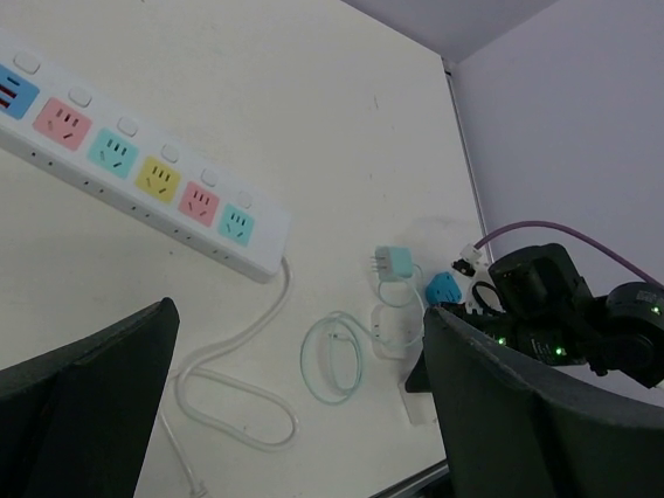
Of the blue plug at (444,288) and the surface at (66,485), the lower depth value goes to the surface at (66,485).
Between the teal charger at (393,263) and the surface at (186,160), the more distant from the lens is the teal charger at (393,263).
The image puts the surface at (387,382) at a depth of 576 millimeters.
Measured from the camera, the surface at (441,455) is 614 millimeters away.
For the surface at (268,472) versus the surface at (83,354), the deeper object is the surface at (268,472).
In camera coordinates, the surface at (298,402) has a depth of 475 millimeters.
